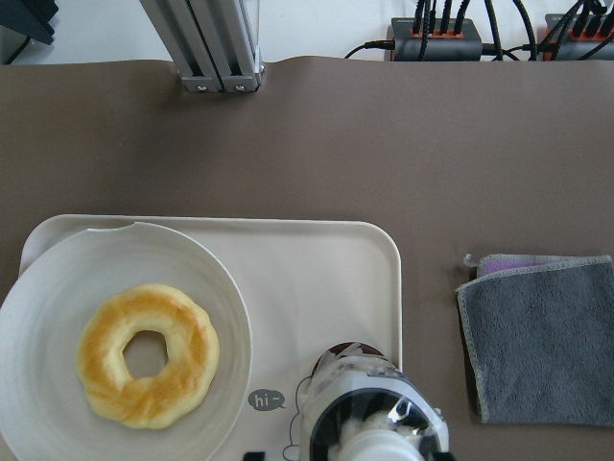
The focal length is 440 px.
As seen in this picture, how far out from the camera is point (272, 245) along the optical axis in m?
0.36

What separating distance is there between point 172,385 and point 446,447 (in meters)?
0.20

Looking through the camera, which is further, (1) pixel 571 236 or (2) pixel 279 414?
(1) pixel 571 236

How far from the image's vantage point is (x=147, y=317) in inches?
12.86

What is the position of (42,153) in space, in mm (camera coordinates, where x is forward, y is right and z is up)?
(388, -232, 66)

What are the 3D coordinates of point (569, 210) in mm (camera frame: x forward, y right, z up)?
(366, 216, 15)

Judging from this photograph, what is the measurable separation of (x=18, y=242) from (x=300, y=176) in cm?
24.4

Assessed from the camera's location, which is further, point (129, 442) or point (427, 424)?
point (129, 442)

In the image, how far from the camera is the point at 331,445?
195mm

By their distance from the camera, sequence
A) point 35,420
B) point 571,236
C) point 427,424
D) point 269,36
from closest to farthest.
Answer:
point 427,424, point 35,420, point 571,236, point 269,36

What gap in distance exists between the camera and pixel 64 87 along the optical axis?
399mm

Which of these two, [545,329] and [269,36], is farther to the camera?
[269,36]

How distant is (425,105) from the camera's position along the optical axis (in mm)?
387

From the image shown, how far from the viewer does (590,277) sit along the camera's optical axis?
1.138 feet

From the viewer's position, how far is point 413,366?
346mm

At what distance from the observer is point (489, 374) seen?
0.33 m

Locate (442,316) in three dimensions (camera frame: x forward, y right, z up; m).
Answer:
(0.353, 0.107, -0.069)

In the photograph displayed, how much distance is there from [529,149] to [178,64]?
0.982 feet

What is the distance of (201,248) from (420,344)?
0.611 ft

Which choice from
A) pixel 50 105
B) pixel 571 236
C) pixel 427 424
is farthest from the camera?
pixel 50 105

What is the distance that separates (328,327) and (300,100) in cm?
19.7

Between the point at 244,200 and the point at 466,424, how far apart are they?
0.25 meters

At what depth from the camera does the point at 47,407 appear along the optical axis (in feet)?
1.12
